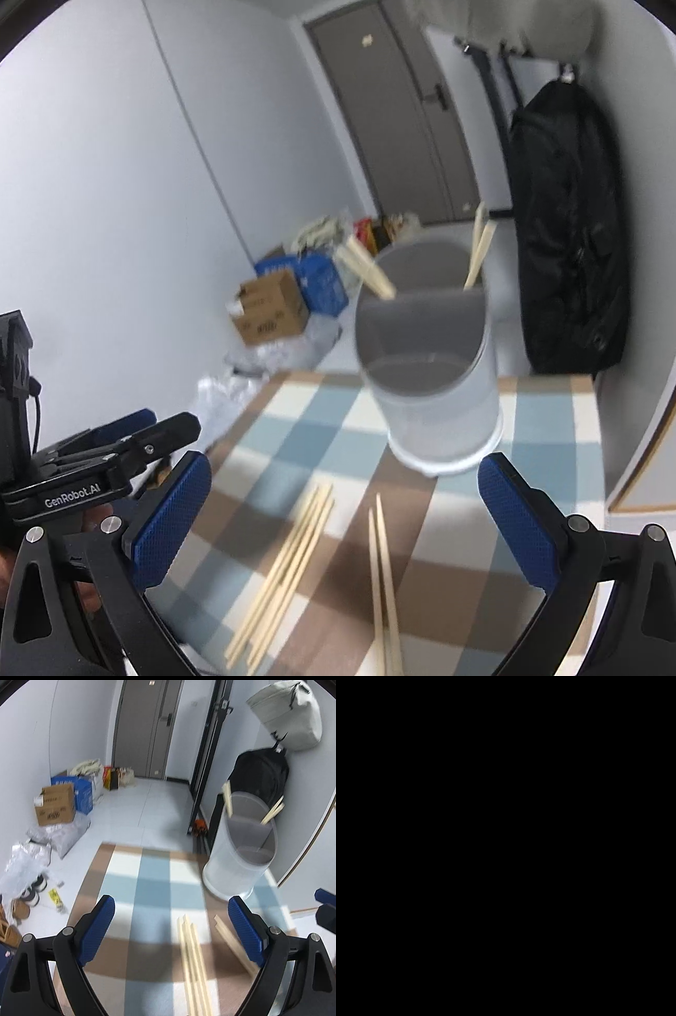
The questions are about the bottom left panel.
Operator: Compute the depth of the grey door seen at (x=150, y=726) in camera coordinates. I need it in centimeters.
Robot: about 177.4 centimeters
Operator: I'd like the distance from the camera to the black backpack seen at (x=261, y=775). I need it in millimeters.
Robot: about 373 millimeters
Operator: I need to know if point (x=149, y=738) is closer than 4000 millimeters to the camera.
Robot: yes
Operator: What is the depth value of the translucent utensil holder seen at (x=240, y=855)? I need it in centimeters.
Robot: about 21.9 centimeters
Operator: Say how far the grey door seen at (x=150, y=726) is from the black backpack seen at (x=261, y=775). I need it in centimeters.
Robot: about 213.6 centimeters
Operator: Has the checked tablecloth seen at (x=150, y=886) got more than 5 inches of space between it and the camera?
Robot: yes
